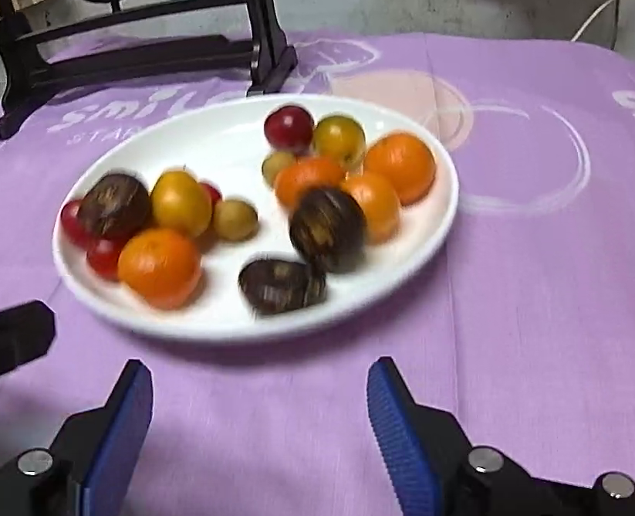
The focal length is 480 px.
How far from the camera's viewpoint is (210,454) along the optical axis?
19.1 centimetres

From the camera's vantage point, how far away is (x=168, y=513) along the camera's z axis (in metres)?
0.170

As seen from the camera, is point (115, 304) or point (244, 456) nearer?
point (244, 456)

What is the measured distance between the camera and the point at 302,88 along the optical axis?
0.467 meters

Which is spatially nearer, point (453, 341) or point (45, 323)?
point (45, 323)

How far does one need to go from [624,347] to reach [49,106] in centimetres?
65.1

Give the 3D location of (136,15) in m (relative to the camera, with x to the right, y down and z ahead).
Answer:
(-0.192, -0.267, 0.444)

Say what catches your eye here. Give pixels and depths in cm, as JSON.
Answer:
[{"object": "passion fruit", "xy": [282, 287], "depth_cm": 22.2}, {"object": "tangerine", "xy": [162, 268], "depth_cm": 23.0}]

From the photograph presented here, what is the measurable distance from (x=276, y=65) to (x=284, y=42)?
0.048 meters

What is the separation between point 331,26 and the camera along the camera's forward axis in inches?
40.26

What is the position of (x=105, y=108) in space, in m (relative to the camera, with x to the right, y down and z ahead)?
(-0.237, -0.170, 0.480)

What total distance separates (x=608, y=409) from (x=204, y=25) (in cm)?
116.5

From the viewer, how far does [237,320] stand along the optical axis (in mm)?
241

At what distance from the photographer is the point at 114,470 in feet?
0.265

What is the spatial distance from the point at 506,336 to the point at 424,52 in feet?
1.205

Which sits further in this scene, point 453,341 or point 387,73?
point 387,73

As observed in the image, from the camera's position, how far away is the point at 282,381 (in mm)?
219

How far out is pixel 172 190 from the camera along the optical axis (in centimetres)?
25.4
